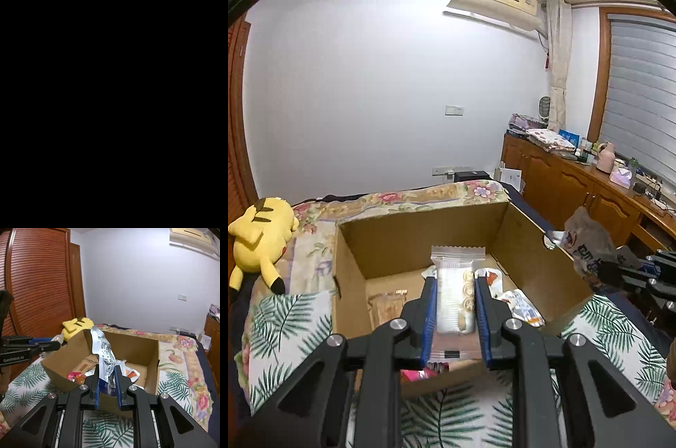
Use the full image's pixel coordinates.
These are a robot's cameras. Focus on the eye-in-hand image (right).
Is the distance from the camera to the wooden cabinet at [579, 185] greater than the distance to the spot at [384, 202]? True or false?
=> True
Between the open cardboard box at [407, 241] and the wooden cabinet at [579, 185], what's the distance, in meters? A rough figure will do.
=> 1.43 meters
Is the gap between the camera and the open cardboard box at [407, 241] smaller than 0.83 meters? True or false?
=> True
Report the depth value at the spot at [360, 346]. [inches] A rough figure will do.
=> 3 inches
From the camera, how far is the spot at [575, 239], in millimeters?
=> 139 millimeters
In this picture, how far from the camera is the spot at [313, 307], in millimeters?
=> 287 millimeters
